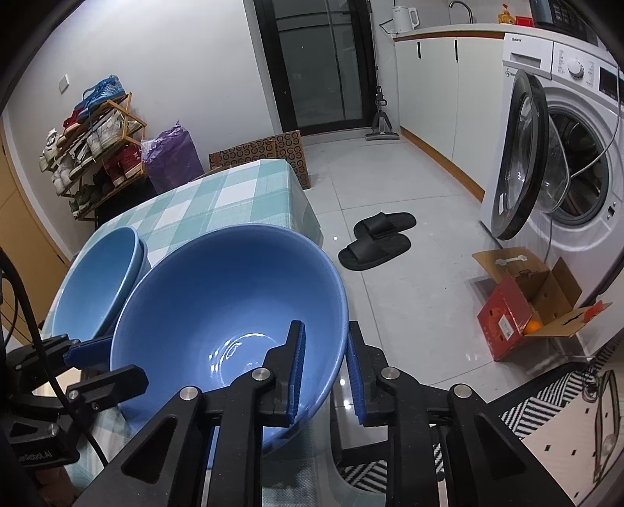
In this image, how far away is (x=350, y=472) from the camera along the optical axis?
413 mm

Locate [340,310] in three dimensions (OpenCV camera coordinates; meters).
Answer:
(0.009, 0.020, 0.121)

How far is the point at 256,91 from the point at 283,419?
1257 mm

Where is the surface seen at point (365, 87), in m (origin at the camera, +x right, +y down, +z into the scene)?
(0.318, -1.383, 1.408)

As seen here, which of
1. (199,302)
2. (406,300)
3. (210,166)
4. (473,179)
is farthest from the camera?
(210,166)

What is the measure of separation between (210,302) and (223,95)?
1163 mm

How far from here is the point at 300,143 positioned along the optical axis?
3.540 feet

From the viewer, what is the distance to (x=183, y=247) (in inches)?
6.91

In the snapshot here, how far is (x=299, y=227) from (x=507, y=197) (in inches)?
24.95

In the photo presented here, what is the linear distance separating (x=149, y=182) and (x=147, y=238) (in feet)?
3.234

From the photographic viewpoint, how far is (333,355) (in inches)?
4.18

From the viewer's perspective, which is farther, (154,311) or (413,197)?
(413,197)

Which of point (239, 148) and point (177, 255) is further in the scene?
point (239, 148)

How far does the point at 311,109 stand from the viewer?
5.023ft

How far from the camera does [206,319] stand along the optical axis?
0.627ft

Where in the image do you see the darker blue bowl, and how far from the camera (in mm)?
(234,312), 198 mm

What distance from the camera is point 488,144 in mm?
759

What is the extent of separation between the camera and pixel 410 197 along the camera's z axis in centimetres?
107.8
